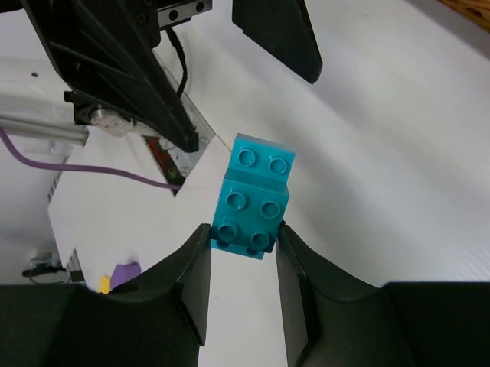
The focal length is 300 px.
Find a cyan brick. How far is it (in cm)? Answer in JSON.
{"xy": [253, 200], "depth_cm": 13.7}
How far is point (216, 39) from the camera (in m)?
0.452
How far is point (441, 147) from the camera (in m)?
0.256
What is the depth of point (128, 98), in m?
0.145
